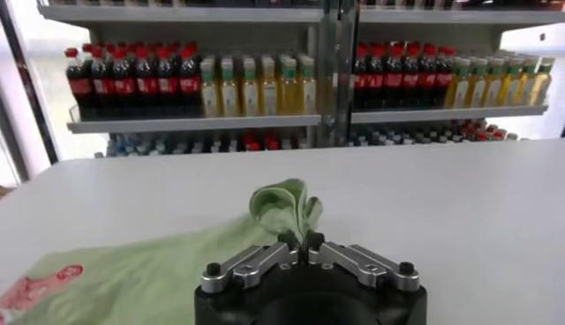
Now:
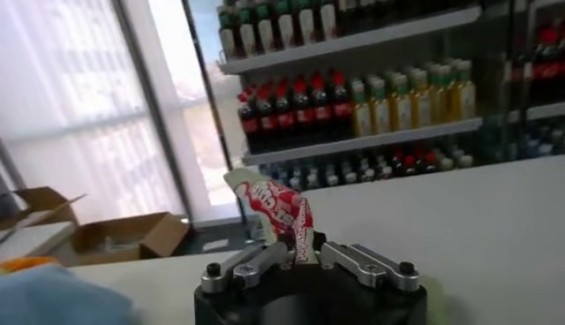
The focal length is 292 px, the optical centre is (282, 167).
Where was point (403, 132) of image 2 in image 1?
[249, 118]
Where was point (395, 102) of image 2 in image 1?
[243, 87]
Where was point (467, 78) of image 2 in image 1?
[310, 75]
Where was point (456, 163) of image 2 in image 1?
hidden
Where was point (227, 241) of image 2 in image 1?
hidden
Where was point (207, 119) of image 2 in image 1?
[57, 77]
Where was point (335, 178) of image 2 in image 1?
hidden
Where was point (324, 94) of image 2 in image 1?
[169, 66]
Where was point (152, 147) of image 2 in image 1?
out of view
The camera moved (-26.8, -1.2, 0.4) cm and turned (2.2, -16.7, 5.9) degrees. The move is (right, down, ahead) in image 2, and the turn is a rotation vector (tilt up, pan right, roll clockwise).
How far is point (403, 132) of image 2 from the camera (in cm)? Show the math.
Same point in image 1: (249, 118)
Lens distortion: small
Without the rotation = (249, 118) rotated by (-2.2, 16.7, -5.9) degrees = (330, 128)
Parallax in x = 330 - 403 = -73 px
Pixels from centre = 330 - 282 = 48 px
Depth = (focal length * move right - pixels from centre * move ahead) / parallax = (292 * (-26.8) - 48 * 0.4) / (-73) = (-7825.6 - 19.2) / (-73) = -7844.8 / (-73) = 107.5 cm
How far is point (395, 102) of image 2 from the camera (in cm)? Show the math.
Same point in image 1: (243, 87)
Lens distortion: small
Without the rotation = (243, 87) rotated by (-2.2, 16.7, -5.9) degrees = (321, 99)
Parallax in x = 321 - 395 = -74 px
Pixels from centre = 321 - 282 = 39 px
Depth = (focal length * move right - pixels from centre * move ahead) / parallax = (292 * (-26.8) - 39 * 0.4) / (-74) = (-7825.6 - 15.6) / (-74) = -7841.2 / (-74) = 106.0 cm
